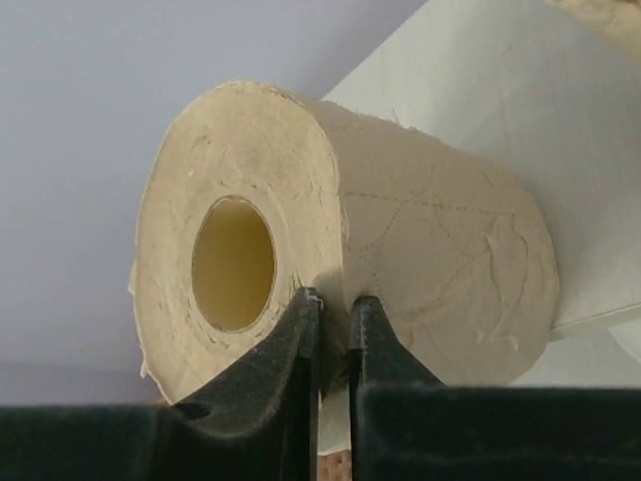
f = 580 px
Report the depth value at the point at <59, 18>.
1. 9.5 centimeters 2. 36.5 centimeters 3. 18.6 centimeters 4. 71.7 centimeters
2
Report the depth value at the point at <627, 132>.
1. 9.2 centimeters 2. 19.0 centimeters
2
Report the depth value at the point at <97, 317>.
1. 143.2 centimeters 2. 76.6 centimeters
2
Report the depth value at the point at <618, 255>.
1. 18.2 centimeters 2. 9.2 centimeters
1
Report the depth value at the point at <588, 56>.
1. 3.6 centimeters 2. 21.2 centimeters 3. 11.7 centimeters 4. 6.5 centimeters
2
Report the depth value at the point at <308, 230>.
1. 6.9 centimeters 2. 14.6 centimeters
2
